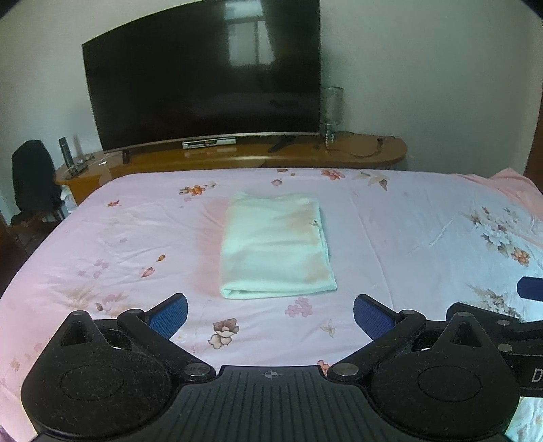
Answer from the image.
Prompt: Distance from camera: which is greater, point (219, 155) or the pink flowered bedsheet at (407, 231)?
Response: point (219, 155)

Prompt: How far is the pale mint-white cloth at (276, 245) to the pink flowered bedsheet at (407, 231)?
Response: 29.2 cm

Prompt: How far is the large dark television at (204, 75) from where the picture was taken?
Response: 91.9 cm

